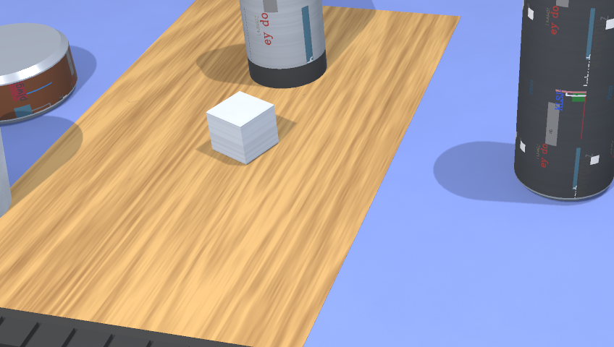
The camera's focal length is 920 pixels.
If I'm looking through this camera, how far away is the spot at pixel (317,88)? (in cm) No need to be exact.
61 centimetres
How far from the block at pixel (242,127) is the spot at pixel (417,100)? (in cm) No need to be exact.
12 centimetres
How far is the block at pixel (242,127) from me, looking through this camera? (in cm) No need to be exact.
53 centimetres
Is the camera closer to the spot at pixel (417,100) than to the spot at pixel (362,12)?
yes
What's the distance to the spot at pixel (455,88) from the camera position? (in cm) No need to be exact.
59 centimetres
The spot at pixel (536,6) — depth? (in cm) No need to be exact.
44 centimetres
How far into the scene is the spot at pixel (312,2), counting from the camera? (in cm) No need to be exact.
59 centimetres
